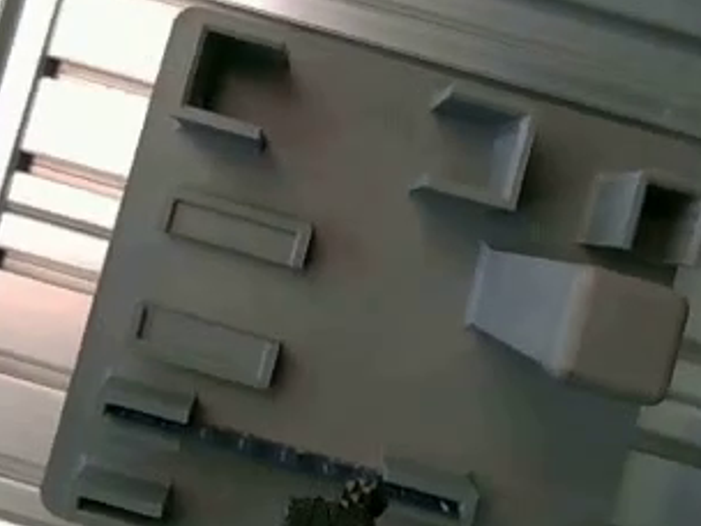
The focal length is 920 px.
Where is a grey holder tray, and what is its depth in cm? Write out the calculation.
Pixel: (280, 344)
Opposite edges: (109, 252), (635, 407)
Size in the image = √((635 - 109)² + (407 - 252)²) = 548 px
Real size ≈ 21.6 cm
Distance from the camera = focal length · real size / size in the image = 920 · 21.6 / 548 = 36.3 cm
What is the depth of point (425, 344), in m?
0.357
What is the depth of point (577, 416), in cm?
35.7
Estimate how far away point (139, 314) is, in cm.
34.6
